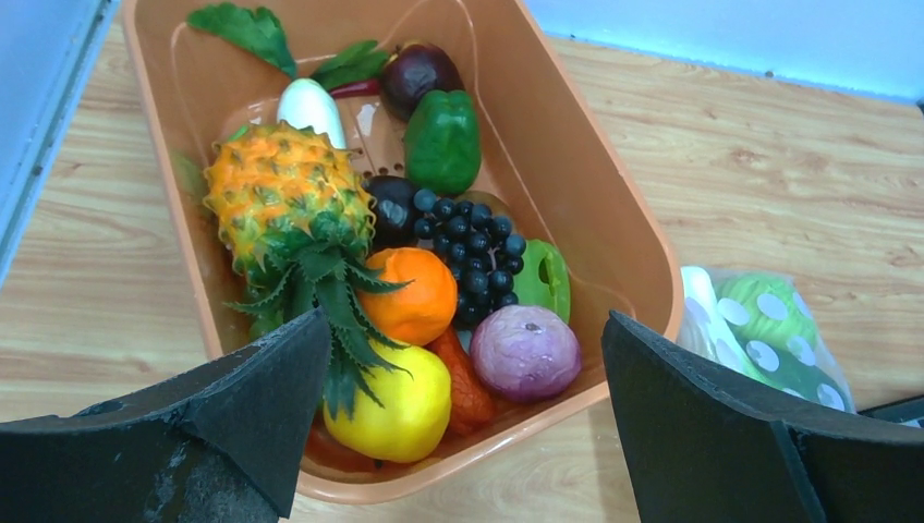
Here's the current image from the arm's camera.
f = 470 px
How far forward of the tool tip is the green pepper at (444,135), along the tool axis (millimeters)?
about 251 mm

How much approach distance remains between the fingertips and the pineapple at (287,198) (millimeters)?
about 114 mm

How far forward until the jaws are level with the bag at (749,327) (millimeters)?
about 119 mm

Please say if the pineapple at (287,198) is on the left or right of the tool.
left

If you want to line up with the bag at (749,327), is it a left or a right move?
right

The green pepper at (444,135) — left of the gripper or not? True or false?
true

